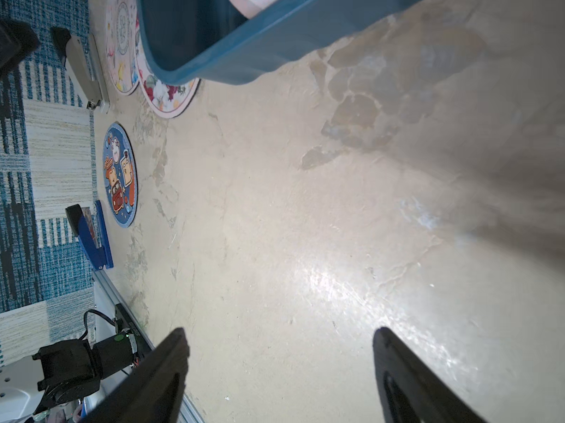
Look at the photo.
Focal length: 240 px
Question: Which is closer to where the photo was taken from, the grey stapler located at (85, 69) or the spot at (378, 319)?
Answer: It's the spot at (378, 319).

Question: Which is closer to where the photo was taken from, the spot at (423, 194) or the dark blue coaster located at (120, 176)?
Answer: It's the spot at (423, 194).

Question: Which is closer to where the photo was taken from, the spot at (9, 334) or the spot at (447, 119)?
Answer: It's the spot at (447, 119).

